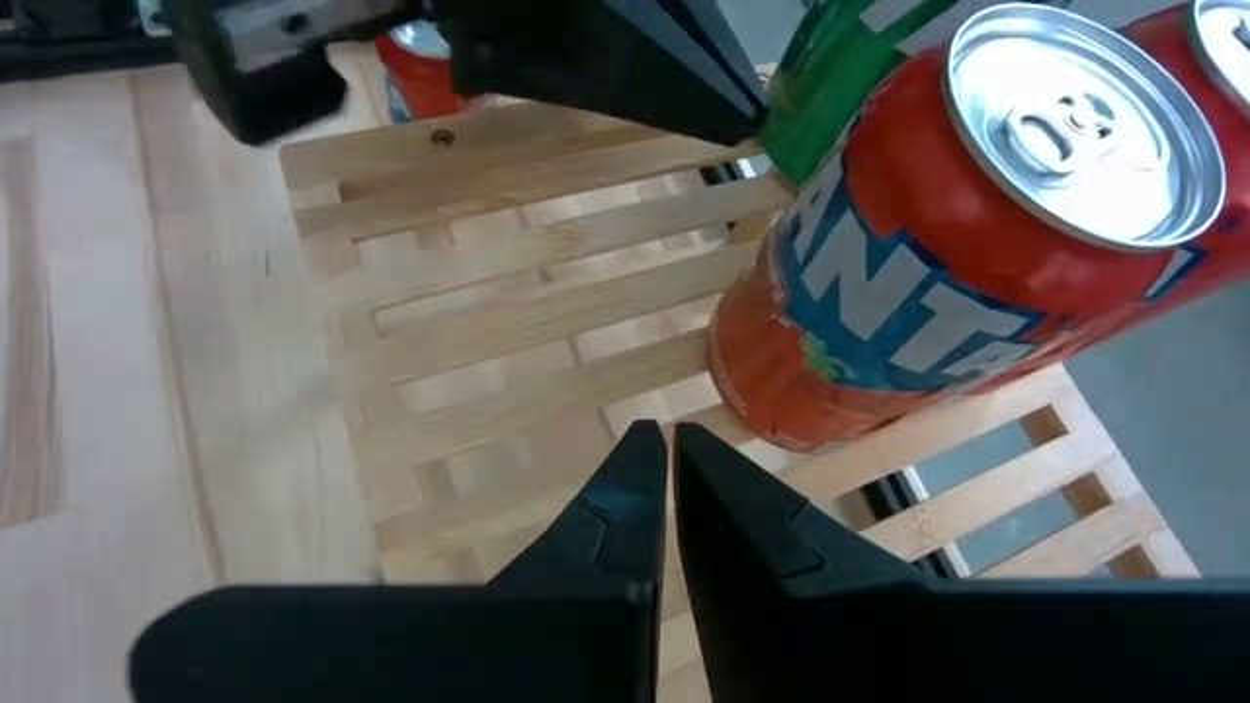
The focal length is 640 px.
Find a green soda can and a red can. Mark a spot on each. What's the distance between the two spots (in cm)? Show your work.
Green soda can: pixel (856, 38), depth: about 19.1 cm
Red can: pixel (1008, 196), depth: about 10.4 cm
Difference in the image plane: about 6.9 cm
Depth difference = 19.1 - 10.4 = 8.7 cm
Total distance = sqrt(difference in the image plane^2 + depth difference^2) = sqrt(6.9^2 + 8.7^2) = 11.1 cm
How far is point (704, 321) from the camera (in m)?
0.23
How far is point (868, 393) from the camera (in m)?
0.15
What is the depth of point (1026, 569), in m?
0.21
